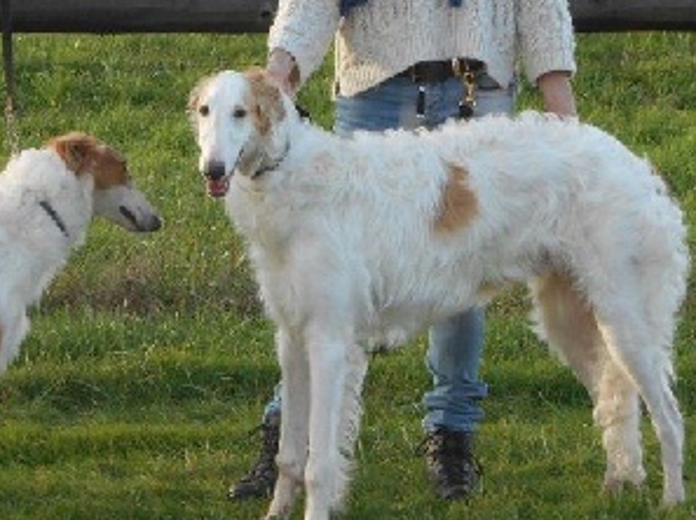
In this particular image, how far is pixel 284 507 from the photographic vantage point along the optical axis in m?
6.92

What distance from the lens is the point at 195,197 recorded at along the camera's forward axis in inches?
447

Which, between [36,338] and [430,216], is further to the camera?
[36,338]

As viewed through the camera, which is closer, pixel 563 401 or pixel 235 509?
pixel 235 509

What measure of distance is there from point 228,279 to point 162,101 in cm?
533

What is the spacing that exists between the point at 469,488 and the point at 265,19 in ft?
11.2

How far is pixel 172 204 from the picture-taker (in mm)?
11154

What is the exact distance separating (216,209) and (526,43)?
4.00 meters

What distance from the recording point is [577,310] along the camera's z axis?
295 inches

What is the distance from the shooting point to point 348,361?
6.80m

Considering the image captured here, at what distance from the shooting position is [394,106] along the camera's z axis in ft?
24.0

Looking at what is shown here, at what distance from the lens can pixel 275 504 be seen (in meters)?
6.92

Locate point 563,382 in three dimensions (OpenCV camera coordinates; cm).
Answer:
(89, 51, 871)

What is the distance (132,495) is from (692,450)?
2.17 m

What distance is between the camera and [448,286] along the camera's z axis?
22.9ft

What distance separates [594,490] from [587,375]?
1.49ft

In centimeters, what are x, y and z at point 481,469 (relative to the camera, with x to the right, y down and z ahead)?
(47, 74, 747)

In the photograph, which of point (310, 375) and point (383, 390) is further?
point (383, 390)

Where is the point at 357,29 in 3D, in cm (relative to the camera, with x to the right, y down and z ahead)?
(3, -80, 724)

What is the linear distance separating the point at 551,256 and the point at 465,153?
0.50 metres

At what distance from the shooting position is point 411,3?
7.10m
